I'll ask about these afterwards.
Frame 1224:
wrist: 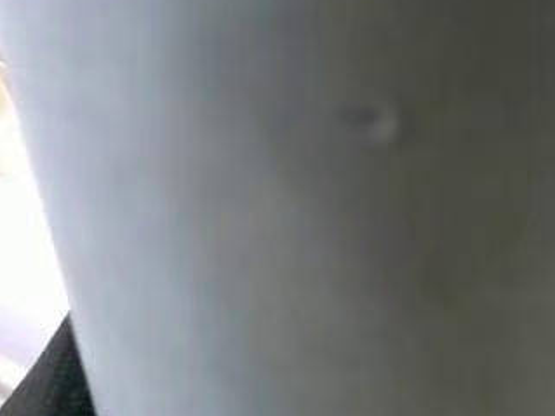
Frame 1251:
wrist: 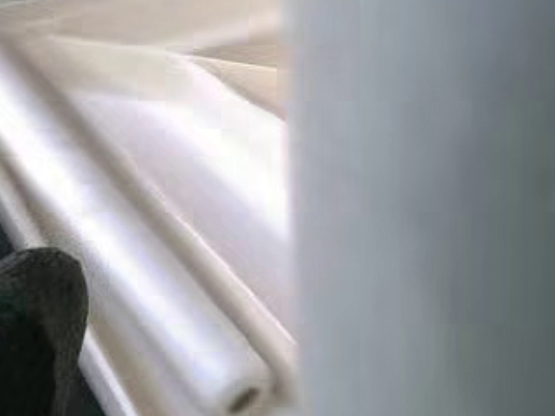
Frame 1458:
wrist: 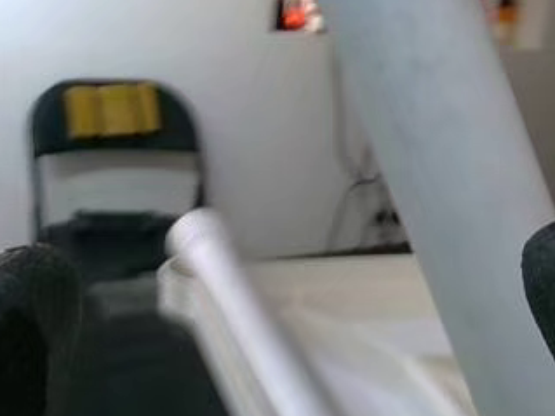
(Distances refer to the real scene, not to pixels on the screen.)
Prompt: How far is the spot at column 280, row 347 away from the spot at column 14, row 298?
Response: 37.6 cm

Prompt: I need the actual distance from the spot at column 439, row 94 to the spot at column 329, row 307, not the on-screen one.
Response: 40.3 cm

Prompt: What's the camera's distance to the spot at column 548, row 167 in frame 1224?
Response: 4.9 cm

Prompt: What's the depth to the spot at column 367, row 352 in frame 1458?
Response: 48.9 cm

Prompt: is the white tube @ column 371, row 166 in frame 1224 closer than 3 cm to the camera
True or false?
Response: false

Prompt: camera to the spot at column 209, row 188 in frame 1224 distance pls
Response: 5.0 cm

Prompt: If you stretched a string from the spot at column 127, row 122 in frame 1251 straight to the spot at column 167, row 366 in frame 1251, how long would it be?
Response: 14.3 cm

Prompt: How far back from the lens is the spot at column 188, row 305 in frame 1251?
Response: 20.3 cm

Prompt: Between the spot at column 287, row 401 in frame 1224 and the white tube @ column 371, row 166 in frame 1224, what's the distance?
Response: 2.1 cm

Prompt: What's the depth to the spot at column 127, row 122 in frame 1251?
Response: 30.6 cm

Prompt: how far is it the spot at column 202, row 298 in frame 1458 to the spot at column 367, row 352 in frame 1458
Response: 12.6 cm

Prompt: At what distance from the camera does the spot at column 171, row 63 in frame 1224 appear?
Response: 4.6 cm

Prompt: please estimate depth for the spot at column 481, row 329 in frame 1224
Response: 5.3 cm

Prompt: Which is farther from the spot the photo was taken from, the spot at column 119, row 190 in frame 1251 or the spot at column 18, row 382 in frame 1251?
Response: the spot at column 119, row 190 in frame 1251

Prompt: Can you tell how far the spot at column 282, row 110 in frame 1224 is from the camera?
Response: 4.6 cm

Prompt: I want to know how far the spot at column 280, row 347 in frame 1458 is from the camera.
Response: 44.4 cm

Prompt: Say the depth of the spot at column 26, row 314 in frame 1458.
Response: 7.9 cm

